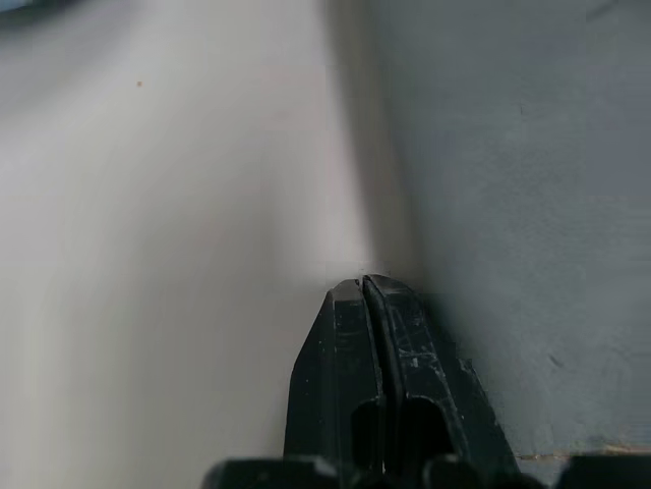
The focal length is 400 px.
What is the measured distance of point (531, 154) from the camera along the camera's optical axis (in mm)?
93

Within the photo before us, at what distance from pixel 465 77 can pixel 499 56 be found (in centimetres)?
1.0

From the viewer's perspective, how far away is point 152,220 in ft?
0.398

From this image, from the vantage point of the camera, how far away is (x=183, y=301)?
4.46 inches

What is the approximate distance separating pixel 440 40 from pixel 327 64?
0.033m

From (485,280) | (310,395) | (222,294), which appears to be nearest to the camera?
(310,395)

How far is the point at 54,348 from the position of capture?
0.390ft

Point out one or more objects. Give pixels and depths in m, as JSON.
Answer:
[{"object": "case wall", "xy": [529, 205], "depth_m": 0.090}]

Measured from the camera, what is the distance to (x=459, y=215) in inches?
3.47

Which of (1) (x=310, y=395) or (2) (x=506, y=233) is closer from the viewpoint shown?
(1) (x=310, y=395)

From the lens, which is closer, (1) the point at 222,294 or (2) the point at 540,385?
(2) the point at 540,385

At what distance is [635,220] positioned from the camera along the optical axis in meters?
0.085

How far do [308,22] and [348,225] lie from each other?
0.210ft

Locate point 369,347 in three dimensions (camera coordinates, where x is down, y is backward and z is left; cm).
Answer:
(1.8, -6.9, -0.8)

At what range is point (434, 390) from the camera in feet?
0.202

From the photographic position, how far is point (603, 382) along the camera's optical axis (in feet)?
0.252

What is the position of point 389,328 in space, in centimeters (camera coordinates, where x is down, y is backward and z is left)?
(1.5, -7.2, -1.1)
